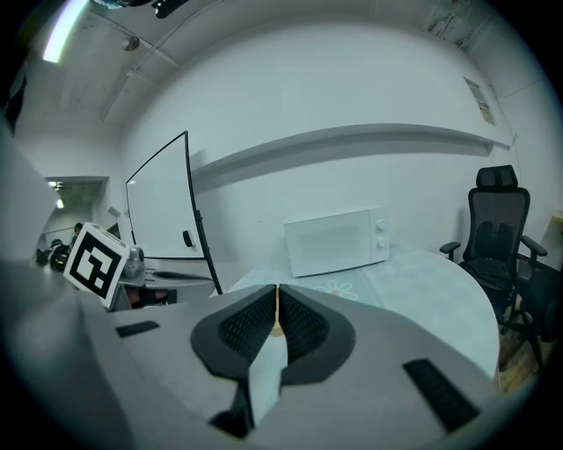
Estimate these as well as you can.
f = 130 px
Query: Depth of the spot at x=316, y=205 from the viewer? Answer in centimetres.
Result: 89.0 cm.
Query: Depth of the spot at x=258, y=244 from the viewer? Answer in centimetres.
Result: 103.1 cm.
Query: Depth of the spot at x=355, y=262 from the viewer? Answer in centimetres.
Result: 51.7 cm.
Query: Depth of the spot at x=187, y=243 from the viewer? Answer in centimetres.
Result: 77.8 cm.
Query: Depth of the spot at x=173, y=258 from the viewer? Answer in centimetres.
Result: 88.6 cm.
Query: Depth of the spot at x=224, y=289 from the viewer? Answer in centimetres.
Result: 119.7 cm.
